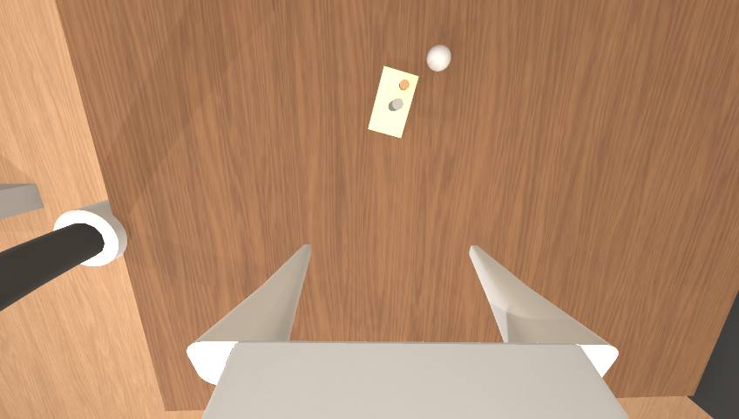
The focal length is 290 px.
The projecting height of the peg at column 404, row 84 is 0.01 m.
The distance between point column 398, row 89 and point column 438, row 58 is 0.06 m.
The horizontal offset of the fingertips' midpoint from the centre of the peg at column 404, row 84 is 0.12 m.
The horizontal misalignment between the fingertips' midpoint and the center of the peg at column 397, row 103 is 0.09 m.
